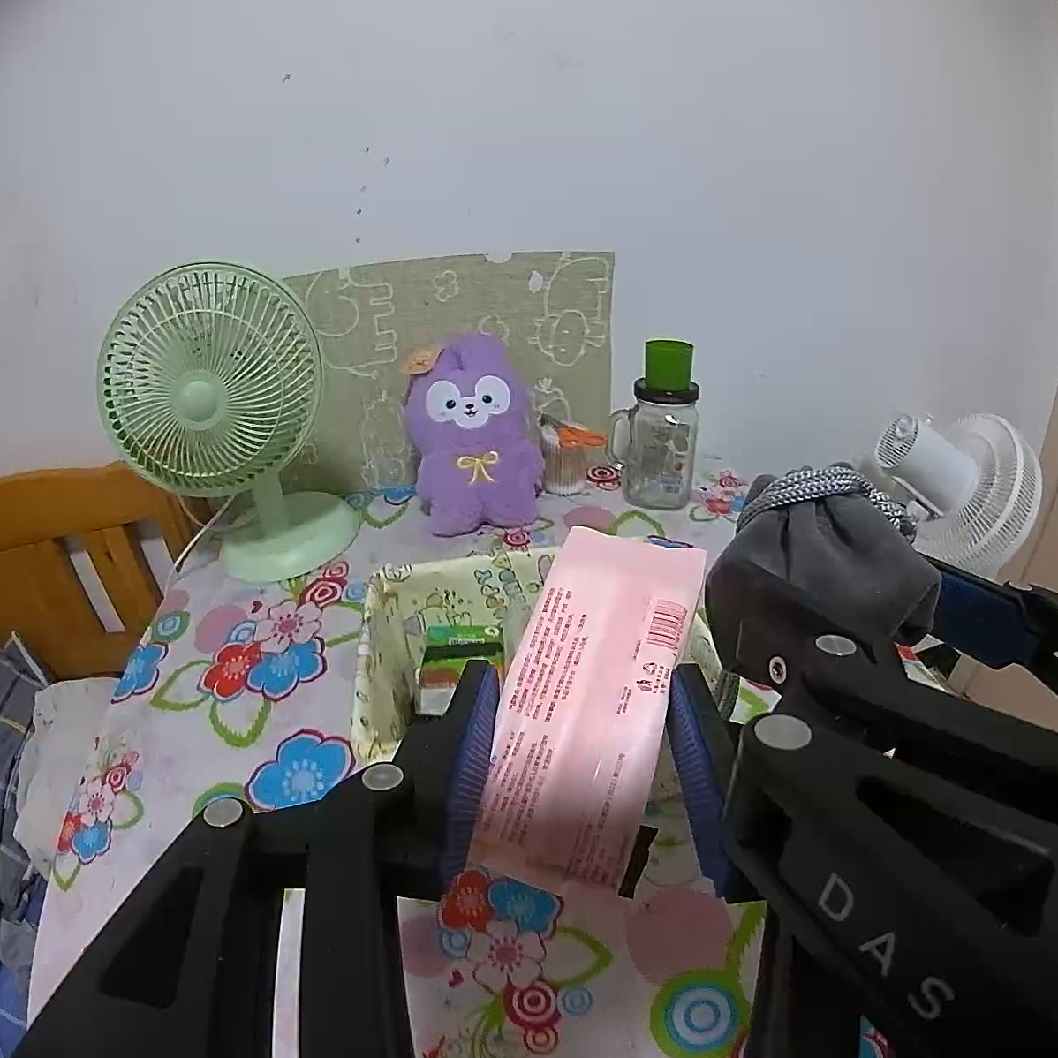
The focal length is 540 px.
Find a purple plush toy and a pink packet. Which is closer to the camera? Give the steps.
Purple plush toy: pixel (466, 413), depth ≈ 55.5 cm
Pink packet: pixel (584, 697), depth ≈ 11.6 cm
Comparison: 11.6 < 55.5
Answer: pink packet
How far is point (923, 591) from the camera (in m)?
0.103
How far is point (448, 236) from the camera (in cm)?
54.0
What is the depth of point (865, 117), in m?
0.535
